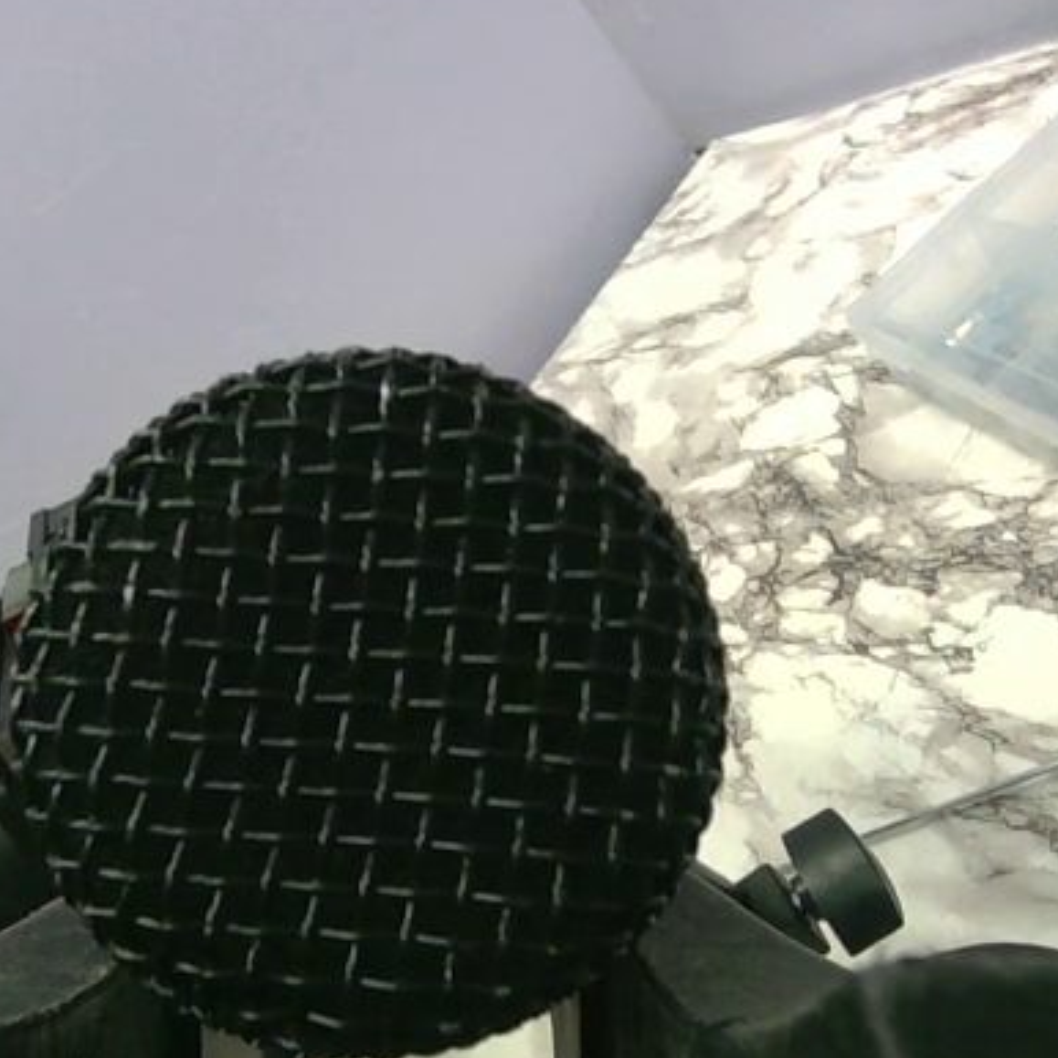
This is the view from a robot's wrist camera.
Is the breadth of the black microphone at (368, 667) smaller than 2 cm? Write 1 for yes and 0 for no.
0
